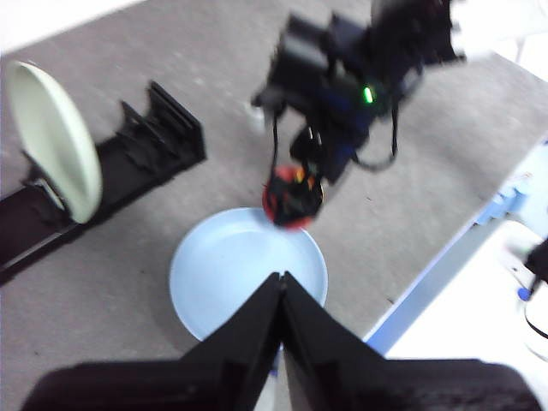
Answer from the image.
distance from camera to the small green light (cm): 36.2
